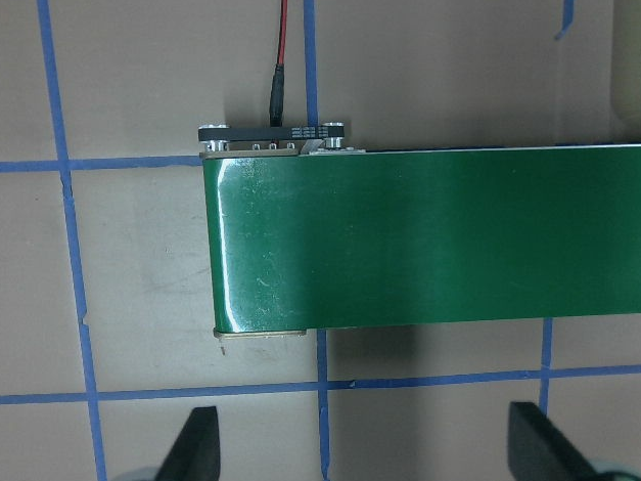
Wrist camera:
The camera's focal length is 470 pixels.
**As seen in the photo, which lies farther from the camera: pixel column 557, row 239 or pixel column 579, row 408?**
Pixel column 579, row 408

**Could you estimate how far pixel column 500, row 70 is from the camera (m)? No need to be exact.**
0.45 m

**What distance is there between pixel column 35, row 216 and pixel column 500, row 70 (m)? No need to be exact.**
0.47 m

